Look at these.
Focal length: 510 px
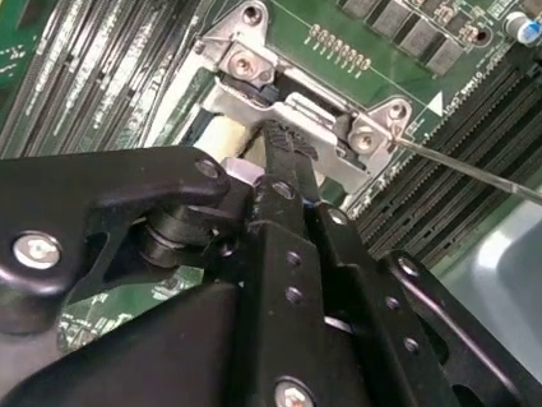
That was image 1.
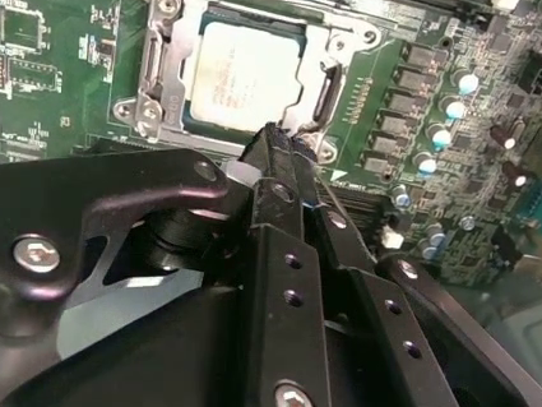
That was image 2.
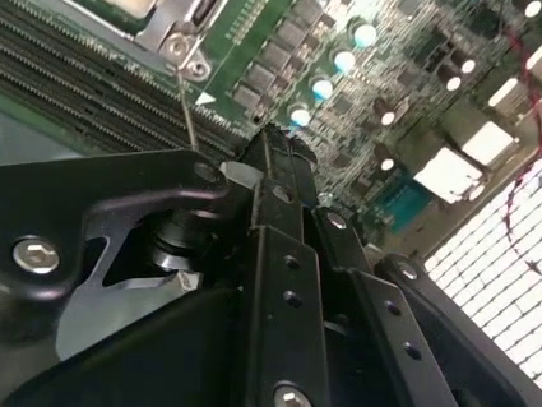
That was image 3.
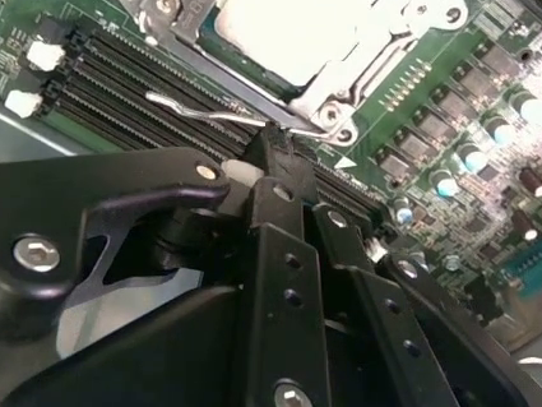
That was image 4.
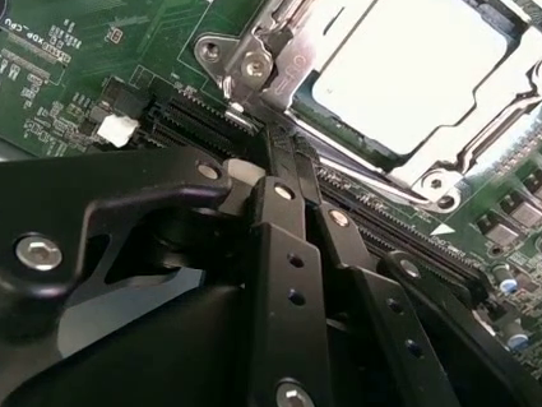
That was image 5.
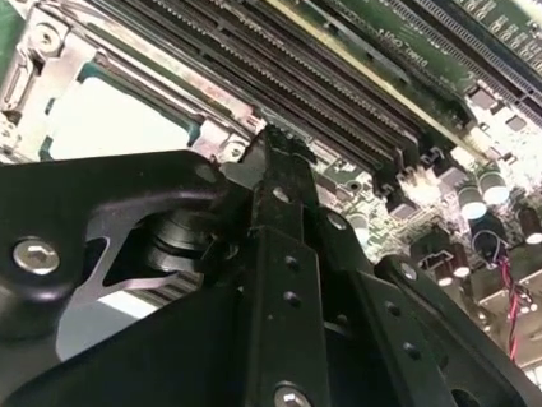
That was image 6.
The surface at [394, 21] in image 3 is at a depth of 20 centimeters.
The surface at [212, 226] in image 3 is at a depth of 11 centimeters.
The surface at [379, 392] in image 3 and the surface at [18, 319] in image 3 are 5 centimeters apart.
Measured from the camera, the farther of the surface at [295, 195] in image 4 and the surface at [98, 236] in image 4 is the surface at [295, 195] in image 4.
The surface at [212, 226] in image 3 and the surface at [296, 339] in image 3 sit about 4 centimeters from each other.
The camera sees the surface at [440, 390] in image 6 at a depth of 8 centimeters.
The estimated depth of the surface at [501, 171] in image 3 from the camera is 20 centimeters.
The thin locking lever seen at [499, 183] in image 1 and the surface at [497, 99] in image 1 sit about 5 centimeters from each other.
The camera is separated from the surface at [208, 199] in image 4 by 11 centimeters.
